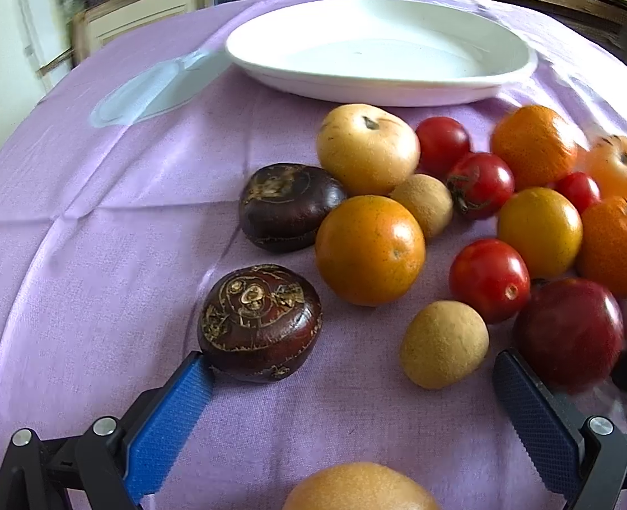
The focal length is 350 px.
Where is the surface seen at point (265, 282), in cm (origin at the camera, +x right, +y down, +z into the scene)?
(-1.6, 0.9, 11.3)

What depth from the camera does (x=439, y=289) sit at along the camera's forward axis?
5.07 inches

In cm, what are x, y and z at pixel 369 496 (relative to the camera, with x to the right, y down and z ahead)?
(1.2, 5.8, 6.7)

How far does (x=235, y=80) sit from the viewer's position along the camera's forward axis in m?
0.261

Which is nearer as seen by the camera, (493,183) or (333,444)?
(333,444)

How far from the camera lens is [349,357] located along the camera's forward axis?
4.61 inches

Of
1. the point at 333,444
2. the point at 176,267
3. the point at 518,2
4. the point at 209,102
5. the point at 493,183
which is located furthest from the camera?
the point at 518,2

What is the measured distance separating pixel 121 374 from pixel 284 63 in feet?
0.842

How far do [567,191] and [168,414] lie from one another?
18.6 cm

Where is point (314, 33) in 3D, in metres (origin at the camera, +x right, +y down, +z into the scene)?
(-0.005, -0.227, 0.302)

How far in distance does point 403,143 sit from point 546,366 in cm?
10.5

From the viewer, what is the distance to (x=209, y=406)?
11.1 centimetres

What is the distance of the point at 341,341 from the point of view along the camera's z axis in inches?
4.77

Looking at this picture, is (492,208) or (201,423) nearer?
(201,423)

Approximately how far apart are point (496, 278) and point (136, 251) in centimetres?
15.9

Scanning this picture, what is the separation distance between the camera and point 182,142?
204 mm

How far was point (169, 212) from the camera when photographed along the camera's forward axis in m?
0.171

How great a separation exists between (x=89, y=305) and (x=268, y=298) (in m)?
0.101

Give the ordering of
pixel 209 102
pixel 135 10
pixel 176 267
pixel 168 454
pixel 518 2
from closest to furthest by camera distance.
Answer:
pixel 168 454 < pixel 176 267 < pixel 209 102 < pixel 518 2 < pixel 135 10

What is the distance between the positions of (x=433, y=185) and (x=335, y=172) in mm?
42

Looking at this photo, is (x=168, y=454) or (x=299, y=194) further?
(x=299, y=194)

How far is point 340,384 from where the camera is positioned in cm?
11.2

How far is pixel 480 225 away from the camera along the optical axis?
145 mm
